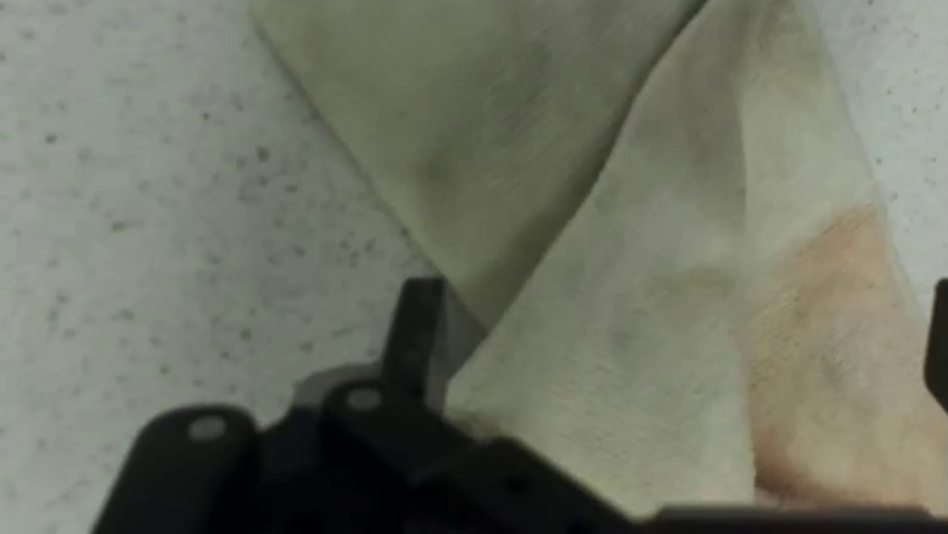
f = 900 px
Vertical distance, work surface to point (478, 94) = 0 mm
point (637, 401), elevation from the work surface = 17 mm
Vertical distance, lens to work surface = 184 mm
